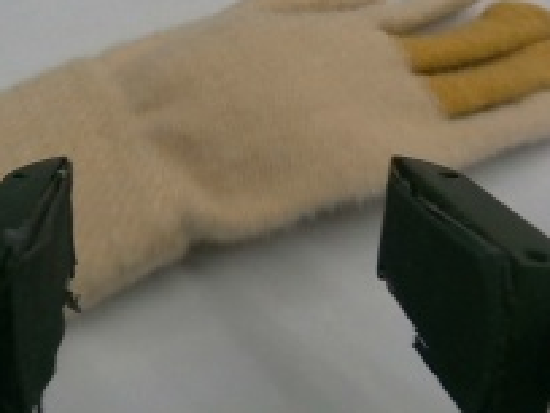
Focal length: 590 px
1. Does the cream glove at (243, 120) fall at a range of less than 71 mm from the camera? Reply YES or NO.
NO
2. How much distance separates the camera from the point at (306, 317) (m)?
Approximately 0.160 m
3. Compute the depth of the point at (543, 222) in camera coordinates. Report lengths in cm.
Approximately 18.5 cm
